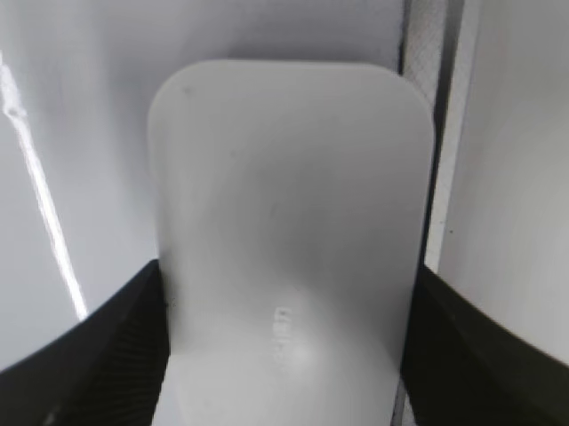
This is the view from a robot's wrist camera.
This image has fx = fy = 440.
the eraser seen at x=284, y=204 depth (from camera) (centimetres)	10
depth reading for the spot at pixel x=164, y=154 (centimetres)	10
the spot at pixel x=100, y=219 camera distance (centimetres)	14
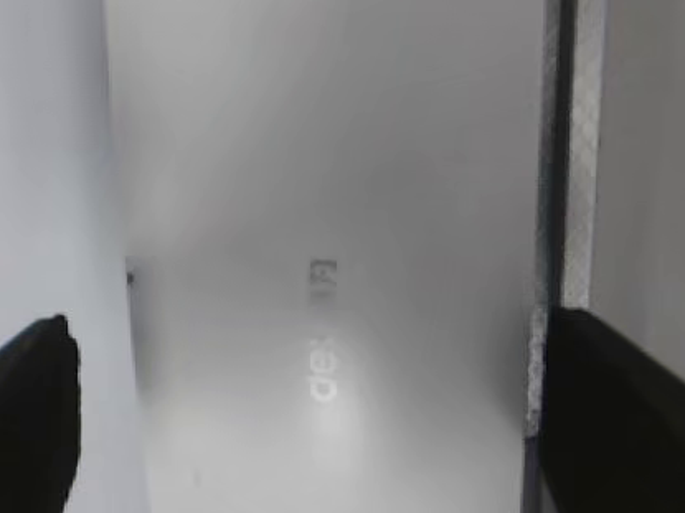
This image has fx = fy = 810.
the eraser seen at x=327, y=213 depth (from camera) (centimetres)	12
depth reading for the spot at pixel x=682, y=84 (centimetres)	14
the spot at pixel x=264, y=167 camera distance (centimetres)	12
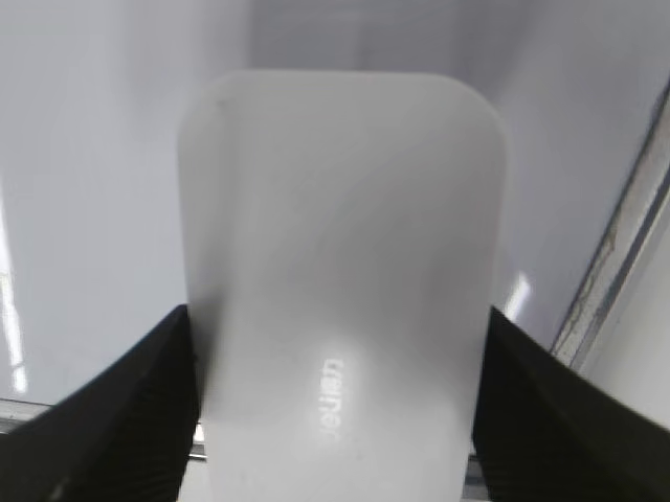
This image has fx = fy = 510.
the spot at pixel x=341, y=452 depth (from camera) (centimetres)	12
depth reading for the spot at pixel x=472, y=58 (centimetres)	15
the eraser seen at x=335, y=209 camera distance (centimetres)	10
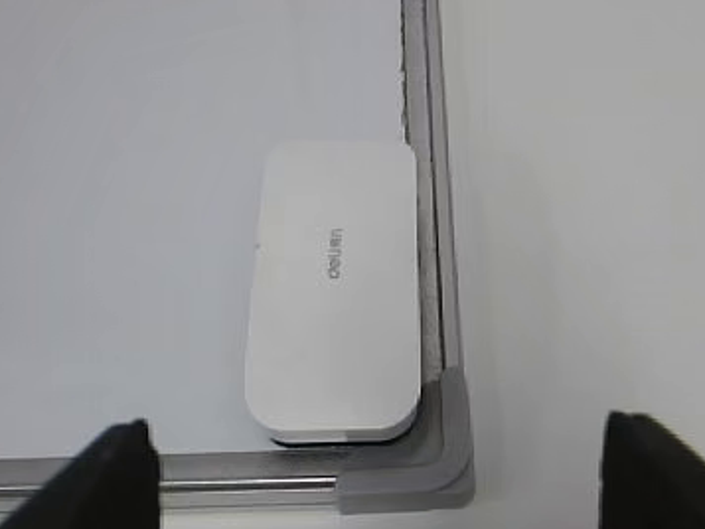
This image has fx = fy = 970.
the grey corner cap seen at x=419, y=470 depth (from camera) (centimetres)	32
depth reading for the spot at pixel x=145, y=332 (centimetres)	38
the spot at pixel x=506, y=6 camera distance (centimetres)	48
